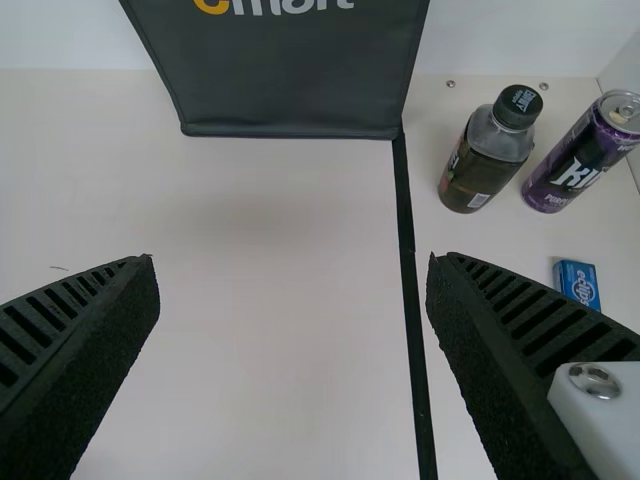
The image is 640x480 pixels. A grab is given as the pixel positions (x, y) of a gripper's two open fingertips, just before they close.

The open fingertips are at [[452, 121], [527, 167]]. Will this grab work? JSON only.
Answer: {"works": false, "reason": "misses"}

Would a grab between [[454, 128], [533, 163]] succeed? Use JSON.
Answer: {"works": false, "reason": "slips"}

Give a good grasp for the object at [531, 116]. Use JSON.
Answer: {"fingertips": [[469, 102], [543, 146]]}

